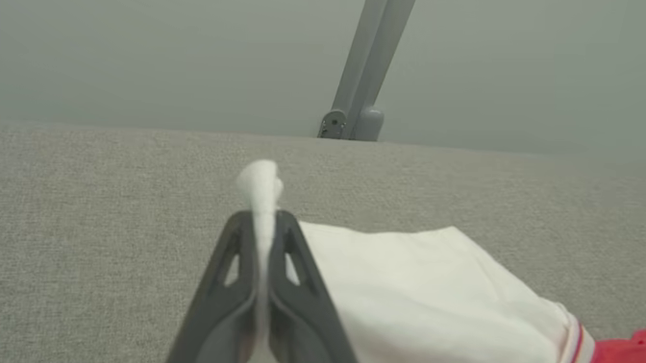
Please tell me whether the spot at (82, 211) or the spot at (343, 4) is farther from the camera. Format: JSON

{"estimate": "spot at (343, 4)"}

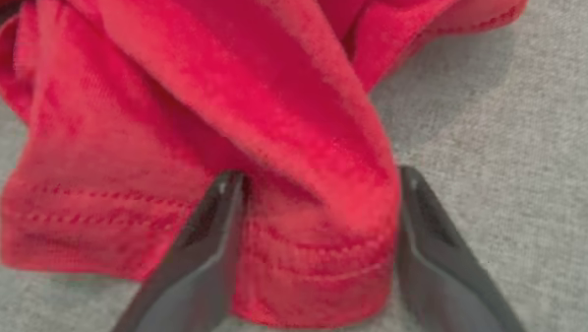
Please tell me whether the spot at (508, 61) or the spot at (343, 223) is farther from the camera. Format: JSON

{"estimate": "spot at (508, 61)"}

